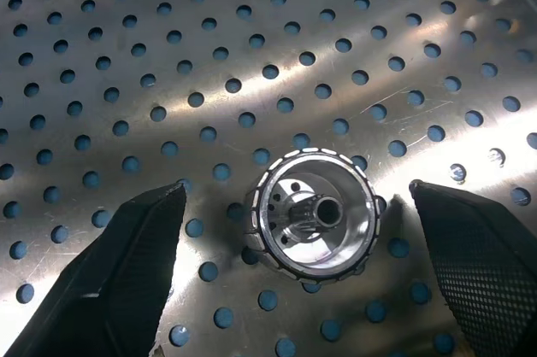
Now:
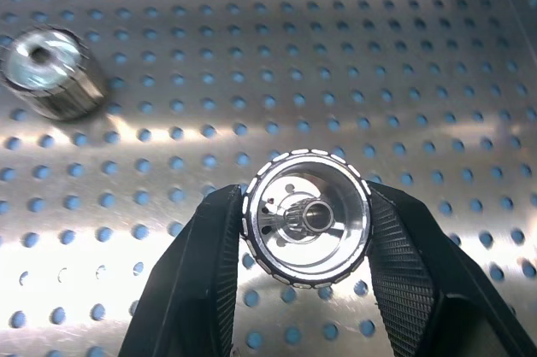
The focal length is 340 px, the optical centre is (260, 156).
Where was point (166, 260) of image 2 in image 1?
on the gripper
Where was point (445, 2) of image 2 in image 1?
out of view
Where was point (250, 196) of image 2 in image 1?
on the gripper
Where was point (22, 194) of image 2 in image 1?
out of view
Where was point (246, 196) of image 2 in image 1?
on the gripper
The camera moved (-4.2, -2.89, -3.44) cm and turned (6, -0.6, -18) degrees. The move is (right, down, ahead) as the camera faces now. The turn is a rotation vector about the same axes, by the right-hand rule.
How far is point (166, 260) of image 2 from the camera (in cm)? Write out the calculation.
In image 1: it moves with the camera, so can't triangulate
Estimated depth: about 7.0 cm
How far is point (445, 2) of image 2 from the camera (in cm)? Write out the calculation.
In image 1: out of view, so can't triangulate
Estimated depth: about 23.3 cm
